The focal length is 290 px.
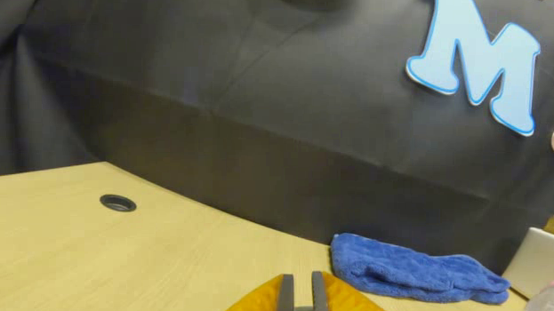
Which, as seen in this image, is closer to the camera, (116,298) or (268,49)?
(116,298)

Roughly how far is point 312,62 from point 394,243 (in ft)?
1.398

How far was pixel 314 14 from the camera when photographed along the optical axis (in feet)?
1.561

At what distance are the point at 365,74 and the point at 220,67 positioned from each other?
263 millimetres

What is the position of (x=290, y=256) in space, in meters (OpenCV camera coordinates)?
(0.018, 0.175, 0.409)

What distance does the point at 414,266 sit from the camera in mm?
401

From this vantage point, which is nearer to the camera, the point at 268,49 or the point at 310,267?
the point at 310,267

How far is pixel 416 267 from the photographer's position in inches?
15.60

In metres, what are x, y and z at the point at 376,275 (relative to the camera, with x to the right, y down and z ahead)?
(0.140, 0.197, 0.356)

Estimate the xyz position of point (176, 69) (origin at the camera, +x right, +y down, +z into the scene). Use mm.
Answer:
(-186, -176, 476)

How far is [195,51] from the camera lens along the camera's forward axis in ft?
1.551

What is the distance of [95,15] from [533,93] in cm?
102.8

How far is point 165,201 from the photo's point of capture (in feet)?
1.512

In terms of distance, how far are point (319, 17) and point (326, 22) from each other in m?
0.018

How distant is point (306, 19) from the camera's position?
0.477 metres

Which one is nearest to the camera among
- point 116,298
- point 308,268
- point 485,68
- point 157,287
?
point 116,298

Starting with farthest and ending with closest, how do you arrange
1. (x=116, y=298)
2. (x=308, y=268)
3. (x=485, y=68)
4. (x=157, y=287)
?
(x=485, y=68) → (x=308, y=268) → (x=157, y=287) → (x=116, y=298)

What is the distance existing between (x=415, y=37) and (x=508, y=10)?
0.346 meters

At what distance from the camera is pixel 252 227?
0.488 meters

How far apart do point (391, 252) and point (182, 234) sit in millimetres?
361

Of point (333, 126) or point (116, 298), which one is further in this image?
point (333, 126)

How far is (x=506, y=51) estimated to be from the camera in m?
0.458

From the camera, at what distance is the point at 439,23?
0.466m
